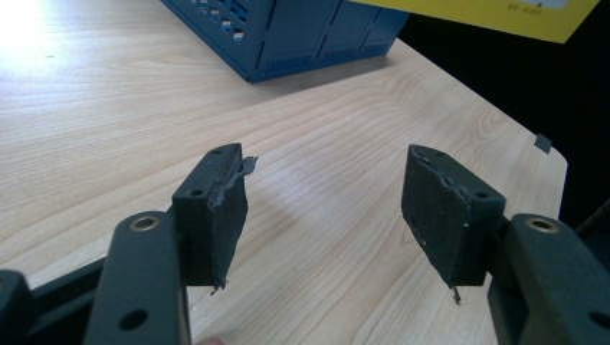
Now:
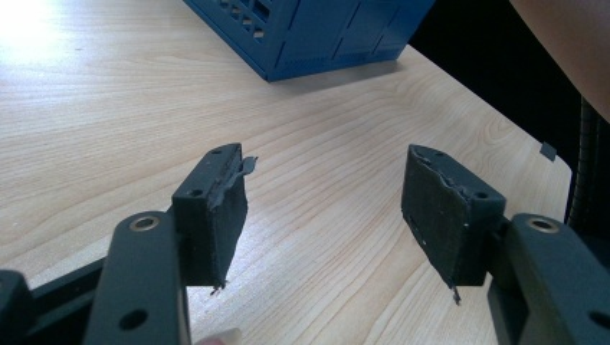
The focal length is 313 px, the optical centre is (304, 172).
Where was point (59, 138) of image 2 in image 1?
[25, 151]
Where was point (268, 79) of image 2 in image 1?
[250, 81]
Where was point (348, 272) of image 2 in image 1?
[331, 278]
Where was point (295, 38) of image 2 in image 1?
[275, 37]
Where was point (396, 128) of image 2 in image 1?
[384, 126]
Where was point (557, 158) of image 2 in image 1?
[552, 150]
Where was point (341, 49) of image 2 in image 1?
[326, 47]
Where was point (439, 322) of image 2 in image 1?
[427, 327]
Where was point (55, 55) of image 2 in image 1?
[23, 64]
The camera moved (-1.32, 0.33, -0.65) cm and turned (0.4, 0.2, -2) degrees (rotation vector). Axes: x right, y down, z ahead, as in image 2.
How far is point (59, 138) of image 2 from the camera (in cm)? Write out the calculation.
Match in image 1: (25, 151)
Lens distortion: small
With the camera's turn undone = (25, 151) rotated by (-0.4, -0.2, 2) degrees = (24, 143)
Parallax in x = 24 - 59 = -35 px
Pixels from centre = 24 - 304 = -280 px
Depth = (focal length × move right - pixels from centre × move ahead) / parallax = (313 × (-1.32) - (-280) × (-0.65)) / (-35) = (-413.16 - 182) / (-35) = -595.16 / (-35) = 17.0 cm
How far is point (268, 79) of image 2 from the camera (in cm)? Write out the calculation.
Match in image 1: (250, 81)
Lens distortion: small
With the camera's turn undone = (250, 81) rotated by (-0.4, -0.2, 2) degrees = (252, 81)
Parallax in x = 252 - 268 = -16 px
Pixels from centre = 252 - 304 = -52 px
Depth = (focal length × move right - pixels from centre × move ahead) / parallax = (313 × (-1.32) - (-52) × (-0.65)) / (-16) = (-413.16 - 33.8) / (-16) = -446.96 / (-16) = 27.9 cm
